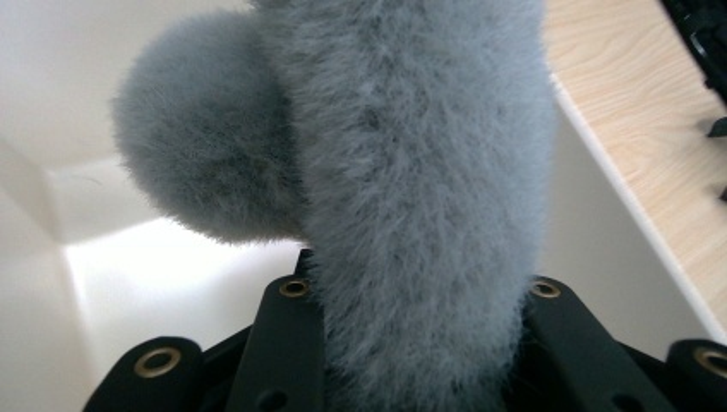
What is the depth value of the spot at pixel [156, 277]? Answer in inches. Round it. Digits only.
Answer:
8
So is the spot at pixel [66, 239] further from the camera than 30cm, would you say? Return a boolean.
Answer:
false
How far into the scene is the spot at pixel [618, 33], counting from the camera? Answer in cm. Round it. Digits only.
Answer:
42
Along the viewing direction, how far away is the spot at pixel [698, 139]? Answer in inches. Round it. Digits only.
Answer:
15
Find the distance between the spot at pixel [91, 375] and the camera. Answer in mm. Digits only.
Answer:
192
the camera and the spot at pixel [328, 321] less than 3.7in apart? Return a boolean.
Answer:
true
